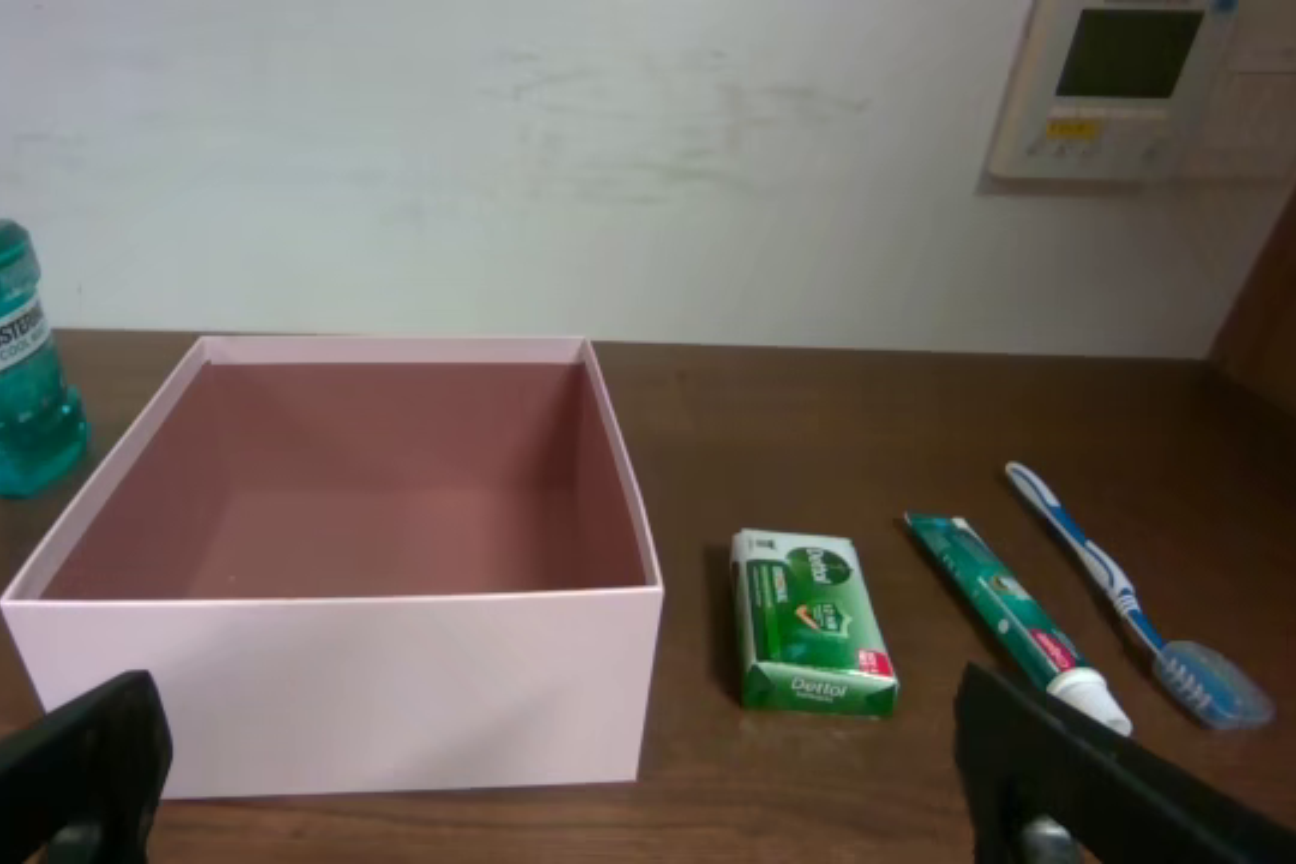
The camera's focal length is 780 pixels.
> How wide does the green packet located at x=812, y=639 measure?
~5.4 cm
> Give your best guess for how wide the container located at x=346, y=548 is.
~19.4 cm
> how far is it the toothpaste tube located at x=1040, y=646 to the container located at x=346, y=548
~31.2 cm
